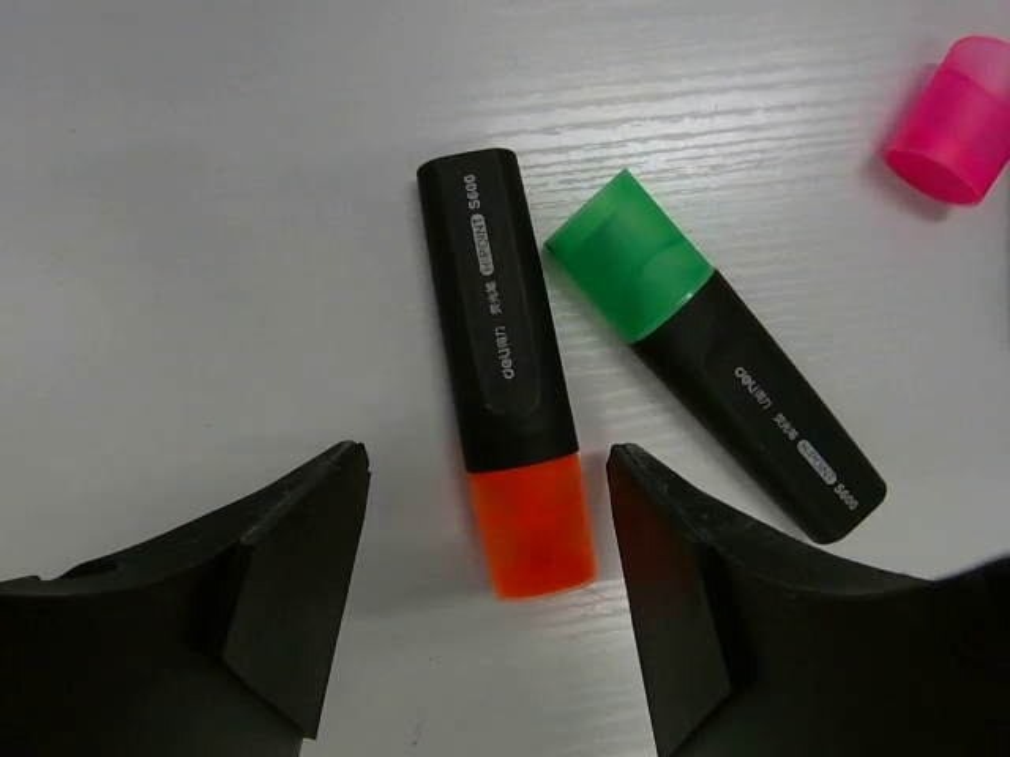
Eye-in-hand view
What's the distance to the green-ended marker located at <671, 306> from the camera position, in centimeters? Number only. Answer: 14.0
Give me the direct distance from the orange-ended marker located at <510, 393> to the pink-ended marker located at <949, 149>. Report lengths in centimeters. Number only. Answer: 11.8
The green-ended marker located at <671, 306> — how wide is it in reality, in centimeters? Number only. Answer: 2.5
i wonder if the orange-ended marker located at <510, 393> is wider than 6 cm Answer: no
